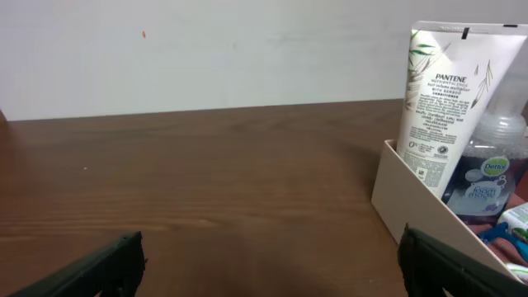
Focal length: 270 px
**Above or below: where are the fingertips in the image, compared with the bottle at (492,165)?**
below

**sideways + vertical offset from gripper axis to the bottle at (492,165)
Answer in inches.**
right: 9 in, down: 2 in

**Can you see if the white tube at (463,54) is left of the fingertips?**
nope

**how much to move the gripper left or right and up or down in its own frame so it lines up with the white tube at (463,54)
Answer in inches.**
right: 6 in, up: 2 in

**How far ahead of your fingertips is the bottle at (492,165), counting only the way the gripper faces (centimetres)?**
16 cm

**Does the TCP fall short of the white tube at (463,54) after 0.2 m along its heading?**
nope

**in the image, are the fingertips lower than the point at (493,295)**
nope

